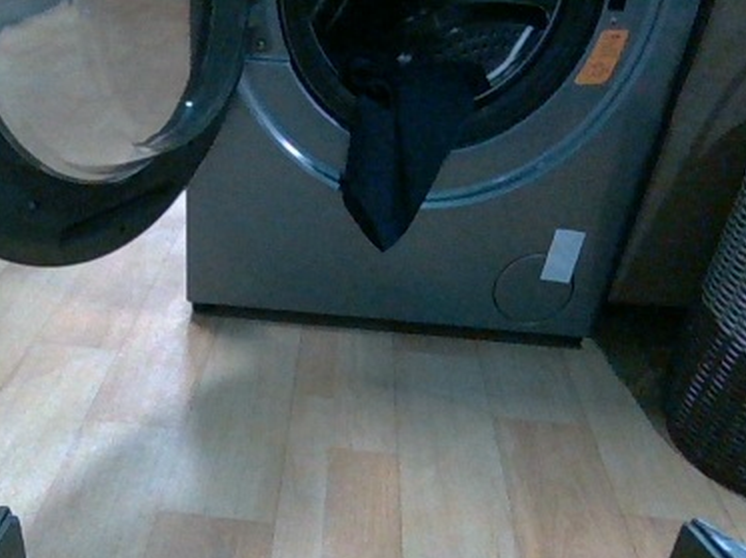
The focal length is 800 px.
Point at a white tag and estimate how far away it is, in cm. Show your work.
Location: (567, 251)
Edges: (556, 280), (572, 231)
Size in pixels = √((572 − 556)² + (280 − 231)²) = 52 px
Physical size ≈ 7.2 cm
Depth = focal length × physical size ÷ size in pixels = 800 × 7.2 ÷ 52 = 110.8 cm
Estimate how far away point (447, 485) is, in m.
0.930
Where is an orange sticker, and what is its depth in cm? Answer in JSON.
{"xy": [597, 73], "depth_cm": 95.7}
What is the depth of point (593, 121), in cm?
99.5
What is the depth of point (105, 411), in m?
1.006
